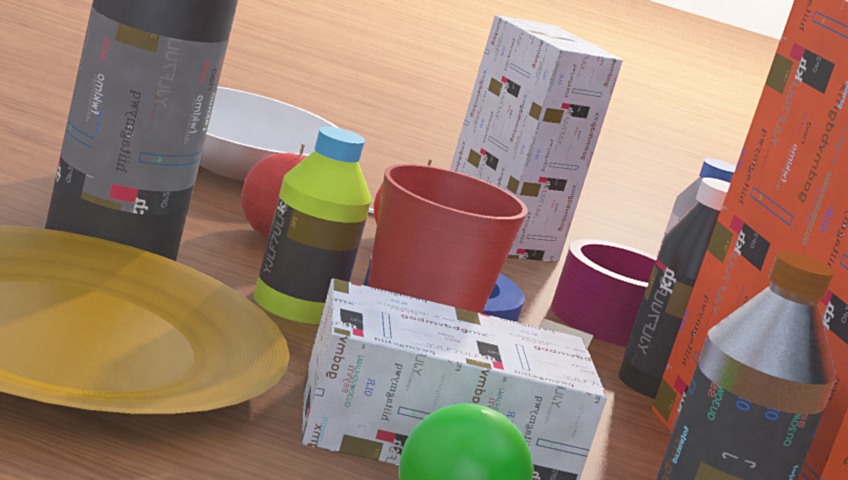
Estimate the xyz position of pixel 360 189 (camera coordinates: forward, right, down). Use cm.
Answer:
(98.4, -4.0, -3.2)

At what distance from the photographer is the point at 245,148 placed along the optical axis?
46.92 inches

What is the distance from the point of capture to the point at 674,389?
3.251 ft

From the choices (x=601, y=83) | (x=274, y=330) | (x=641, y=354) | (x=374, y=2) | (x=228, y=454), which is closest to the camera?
(x=228, y=454)

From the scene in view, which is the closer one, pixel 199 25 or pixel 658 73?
pixel 199 25

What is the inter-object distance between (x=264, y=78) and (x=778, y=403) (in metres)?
0.933

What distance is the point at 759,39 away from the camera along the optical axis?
10.200 ft

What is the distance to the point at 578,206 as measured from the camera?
1464 millimetres

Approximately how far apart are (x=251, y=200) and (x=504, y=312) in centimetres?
20.0

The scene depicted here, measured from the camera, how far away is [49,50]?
1.475 m

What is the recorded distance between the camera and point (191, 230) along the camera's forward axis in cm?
110.3

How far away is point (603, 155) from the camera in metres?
1.703

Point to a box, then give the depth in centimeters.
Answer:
[536,125], 120.8 centimeters

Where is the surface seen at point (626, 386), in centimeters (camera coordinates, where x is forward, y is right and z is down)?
(104.5, 13.6, 9.8)

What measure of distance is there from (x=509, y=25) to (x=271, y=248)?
1.150 ft

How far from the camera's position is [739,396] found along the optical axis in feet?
2.562

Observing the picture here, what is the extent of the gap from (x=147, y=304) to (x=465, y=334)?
205mm

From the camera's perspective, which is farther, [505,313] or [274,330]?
[505,313]
